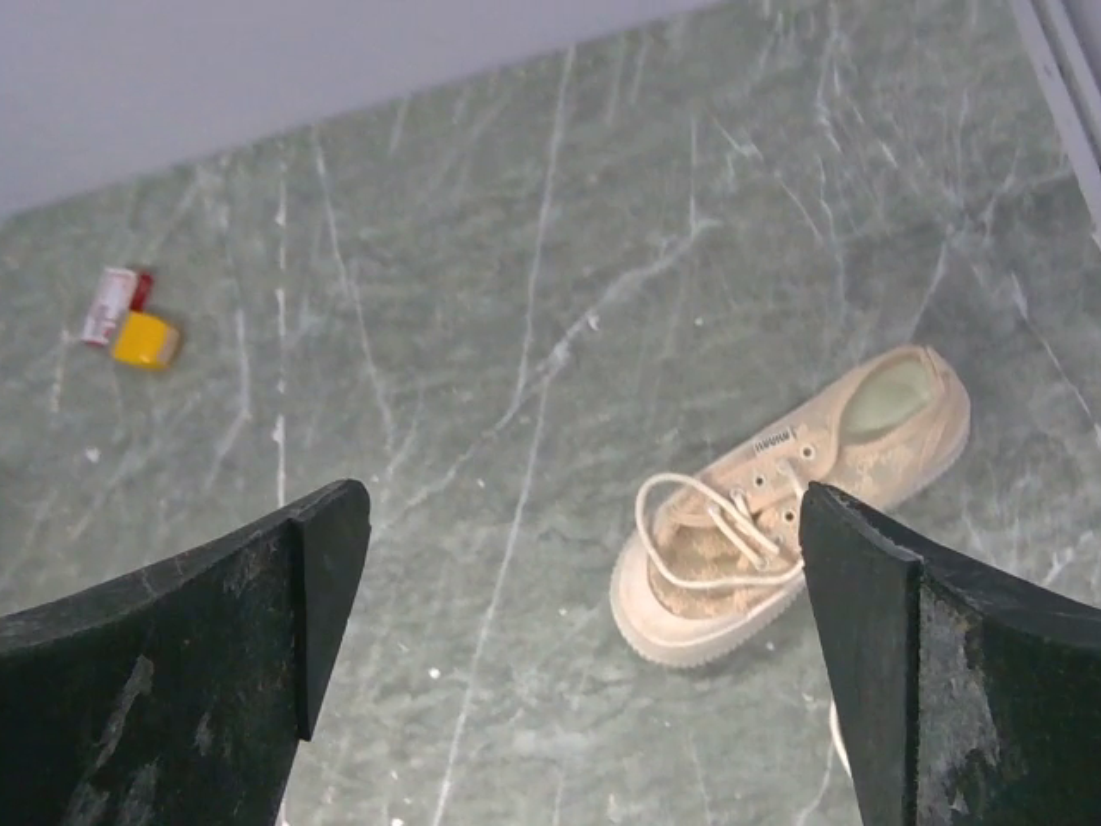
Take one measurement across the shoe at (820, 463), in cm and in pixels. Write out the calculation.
Actual size ~ 24.3 cm
Opposite edges: (616, 621), (949, 365)
Apparent size = sqrt((949 - 616)**2 + (621 - 365)**2) = 420 px
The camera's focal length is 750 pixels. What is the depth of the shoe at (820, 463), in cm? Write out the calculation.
Distance = focal length * actual size / apparent size = 750 * 24.3 / 420 = 43.4 cm
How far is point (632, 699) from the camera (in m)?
0.468
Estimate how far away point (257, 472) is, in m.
0.578
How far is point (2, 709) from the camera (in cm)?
6.1
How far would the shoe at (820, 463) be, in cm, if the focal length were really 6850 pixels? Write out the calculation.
Distance = focal length * actual size / apparent size = 6850 * 24.3 / 420 = 396.3 cm
